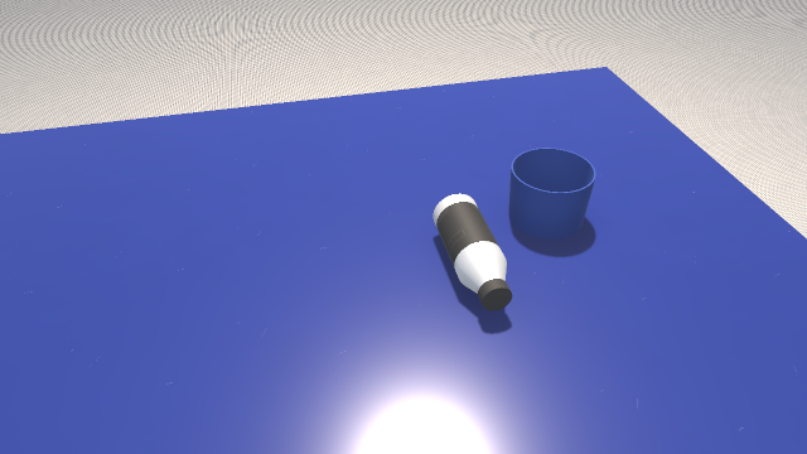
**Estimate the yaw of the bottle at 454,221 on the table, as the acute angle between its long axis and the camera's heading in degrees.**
12

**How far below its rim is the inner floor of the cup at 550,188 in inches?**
2.3

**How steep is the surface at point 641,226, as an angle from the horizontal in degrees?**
0

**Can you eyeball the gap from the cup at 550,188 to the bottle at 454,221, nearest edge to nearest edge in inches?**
1.7

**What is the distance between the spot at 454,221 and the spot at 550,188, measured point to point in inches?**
6.7

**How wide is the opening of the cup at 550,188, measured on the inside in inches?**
3.5

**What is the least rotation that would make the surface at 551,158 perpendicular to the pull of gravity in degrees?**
88

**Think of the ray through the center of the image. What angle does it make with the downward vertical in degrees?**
52

